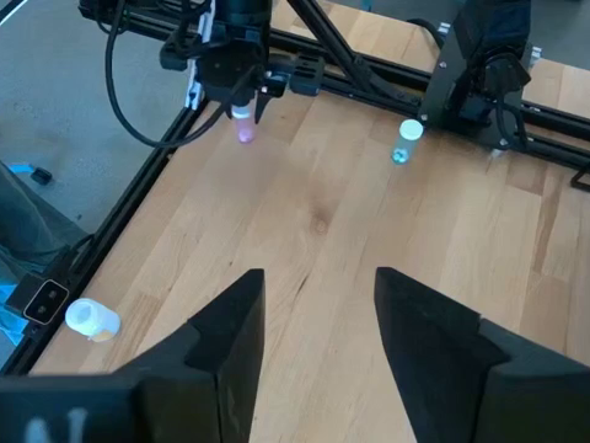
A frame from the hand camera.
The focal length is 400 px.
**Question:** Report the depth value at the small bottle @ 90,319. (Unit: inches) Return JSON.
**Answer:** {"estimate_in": 15.6}

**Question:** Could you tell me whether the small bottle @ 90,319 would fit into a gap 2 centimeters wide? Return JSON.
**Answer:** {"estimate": false}

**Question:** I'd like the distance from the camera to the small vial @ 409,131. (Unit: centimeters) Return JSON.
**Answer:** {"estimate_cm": 48.4}

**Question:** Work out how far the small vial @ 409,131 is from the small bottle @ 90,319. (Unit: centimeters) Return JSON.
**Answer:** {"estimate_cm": 41.5}

